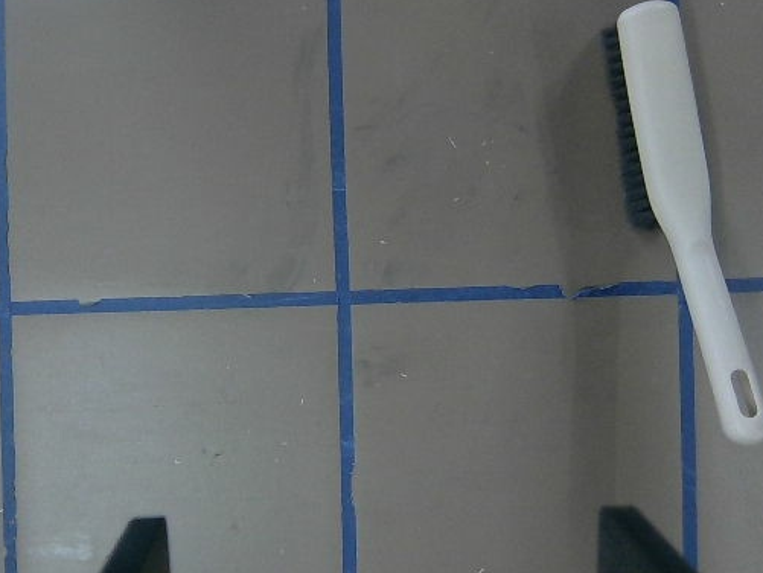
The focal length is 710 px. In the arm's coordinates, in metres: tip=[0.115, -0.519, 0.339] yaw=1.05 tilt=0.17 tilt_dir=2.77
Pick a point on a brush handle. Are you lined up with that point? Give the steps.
Brush handle: at (730, 371)
Where the gripper would land: (361, 387)
Offset right in the picture ≈ 0.213 m
Offset up in the picture ≈ 0.014 m
Picture right, in the arm's axes = (cos(yaw), sin(yaw)) = (cos(1.05), sin(1.05)) = (0.498, 0.867)
Picture up, in the arm's axes = (-sin(yaw), cos(yaw)) = (-0.867, 0.498)
Move = offset right × picture right + offset up × picture up = 0.213 × (0.498, 0.867) + 0.014 × (-0.867, 0.498) = (0.094, 0.192) m
New position = tip + move = (0.115, -0.519) + (0.094, 0.192) = (0.209, -0.327) m
Distance to move = √(0.094² + 0.192²) = 0.214 m
Lined up (within 0.02 m)? 0.214 ≥ 0.02, so no
